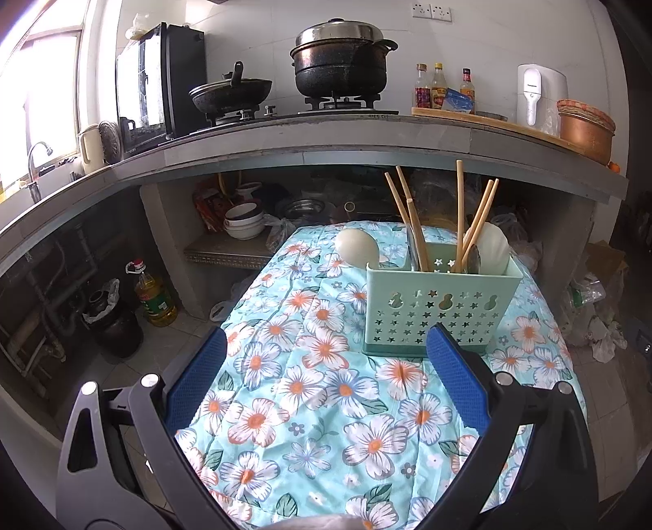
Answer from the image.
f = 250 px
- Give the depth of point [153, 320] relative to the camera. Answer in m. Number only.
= 0.978
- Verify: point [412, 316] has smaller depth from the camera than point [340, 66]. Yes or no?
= yes
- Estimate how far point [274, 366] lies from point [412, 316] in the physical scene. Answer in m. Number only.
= 0.184
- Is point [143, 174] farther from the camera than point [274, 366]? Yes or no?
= yes
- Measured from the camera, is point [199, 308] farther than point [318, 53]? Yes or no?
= yes
